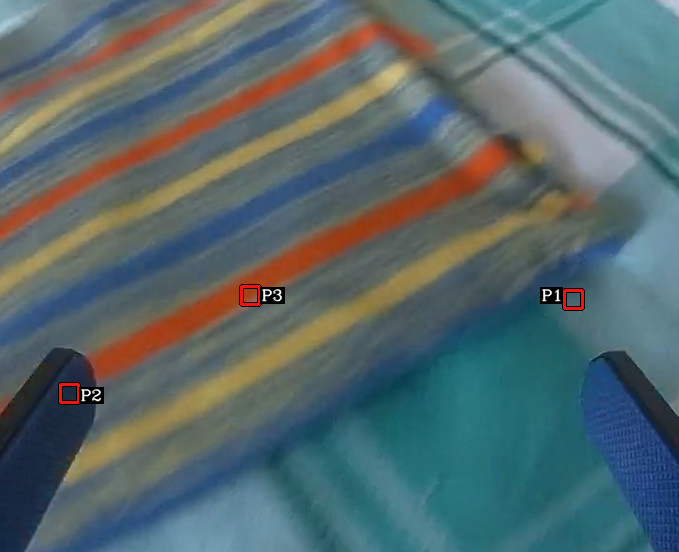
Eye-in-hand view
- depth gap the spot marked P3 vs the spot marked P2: 0.093 metres
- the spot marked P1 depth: 0.180 metres
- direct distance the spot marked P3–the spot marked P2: 0.096 metres
